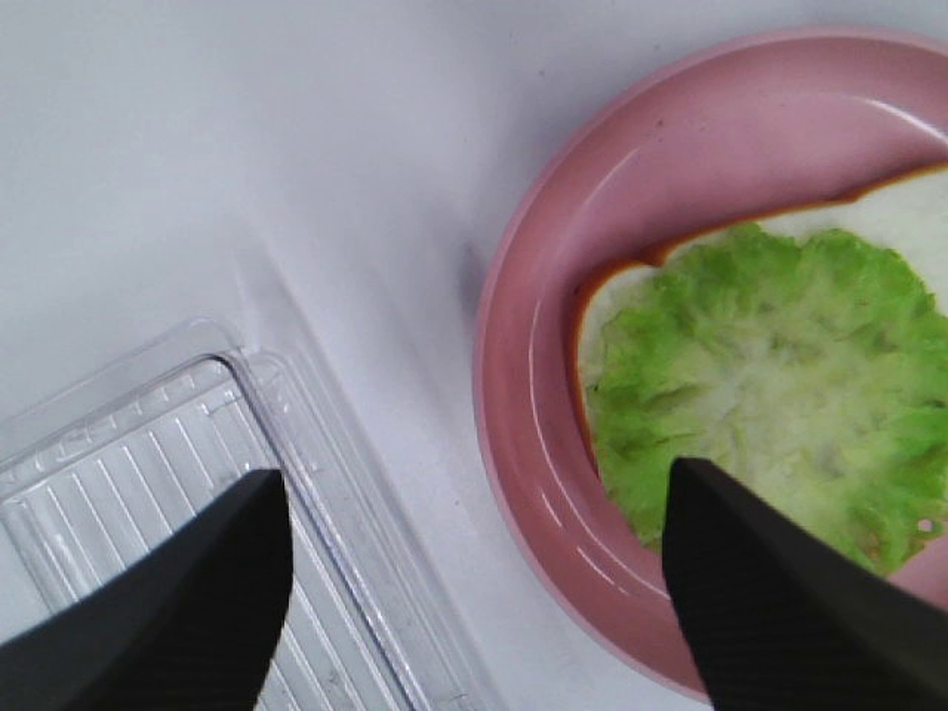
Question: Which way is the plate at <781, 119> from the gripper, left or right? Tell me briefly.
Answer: Aligning the TCP with the plate at <781, 119> requires a shift to the right.

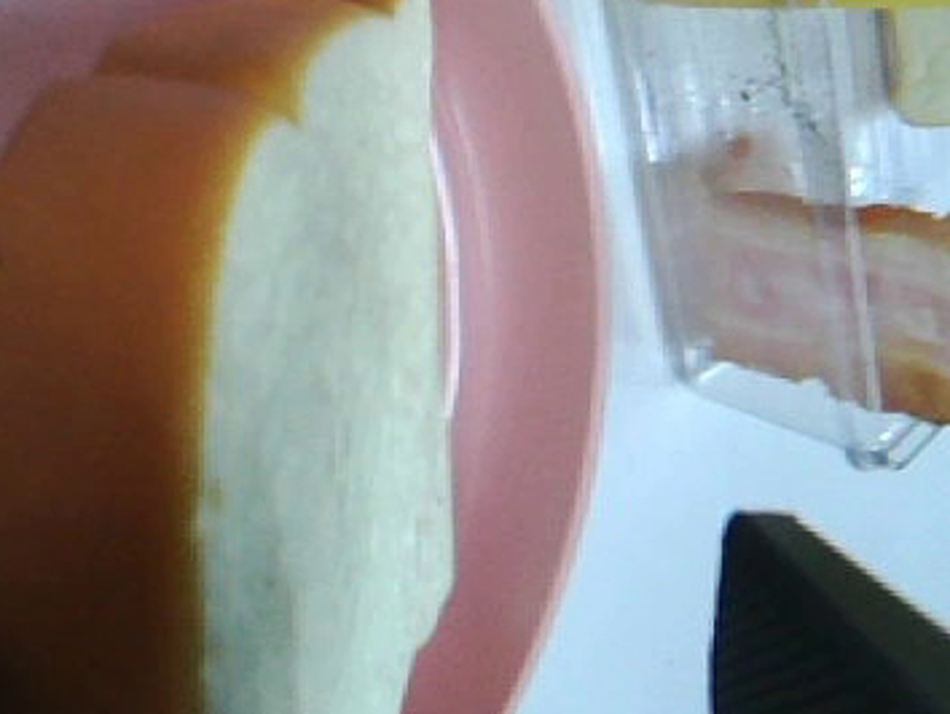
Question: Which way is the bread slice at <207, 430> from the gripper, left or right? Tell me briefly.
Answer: Aligning the TCP with the bread slice at <207, 430> requires a shift to the left.

